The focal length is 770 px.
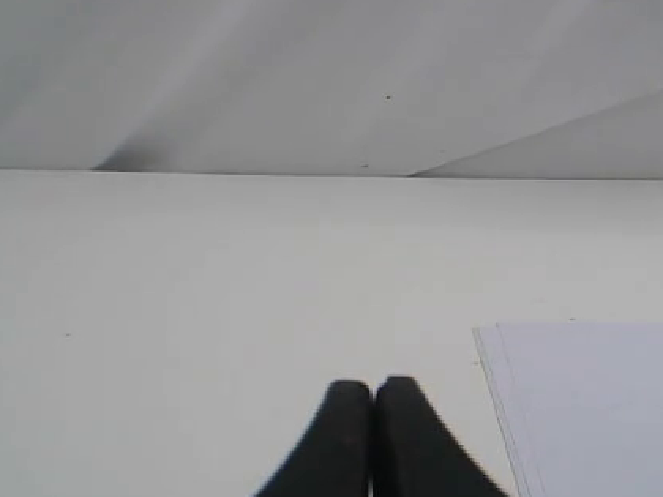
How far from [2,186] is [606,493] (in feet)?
1.850

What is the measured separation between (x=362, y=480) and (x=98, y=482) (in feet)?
1.114

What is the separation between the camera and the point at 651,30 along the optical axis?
2.114 feet

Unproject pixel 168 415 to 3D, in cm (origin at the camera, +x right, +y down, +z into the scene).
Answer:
(-9.0, 9.2, 43.2)

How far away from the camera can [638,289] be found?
1.757 feet

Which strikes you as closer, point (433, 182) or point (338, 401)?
point (338, 401)

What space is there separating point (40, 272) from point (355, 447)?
52.5 centimetres

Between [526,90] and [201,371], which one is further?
[526,90]

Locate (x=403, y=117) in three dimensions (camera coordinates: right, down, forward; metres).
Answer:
(0.066, -0.119, 0.707)

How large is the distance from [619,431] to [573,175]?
371 millimetres

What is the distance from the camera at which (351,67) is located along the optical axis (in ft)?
2.236

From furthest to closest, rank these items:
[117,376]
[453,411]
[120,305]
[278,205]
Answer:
[278,205], [120,305], [117,376], [453,411]

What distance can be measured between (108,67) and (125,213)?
0.451ft

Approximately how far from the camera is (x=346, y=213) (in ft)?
2.136

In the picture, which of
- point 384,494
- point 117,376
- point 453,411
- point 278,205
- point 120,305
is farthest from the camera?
point 278,205

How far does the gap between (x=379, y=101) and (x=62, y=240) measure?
0.294 m

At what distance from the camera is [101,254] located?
23.47 inches

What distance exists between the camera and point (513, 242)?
0.600 metres

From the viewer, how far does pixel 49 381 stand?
46.2 cm

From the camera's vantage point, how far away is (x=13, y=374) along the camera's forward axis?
46.7 cm

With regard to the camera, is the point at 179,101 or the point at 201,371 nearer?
the point at 201,371

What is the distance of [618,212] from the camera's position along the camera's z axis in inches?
25.38

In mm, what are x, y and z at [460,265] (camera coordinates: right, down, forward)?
(95, 13, 569)
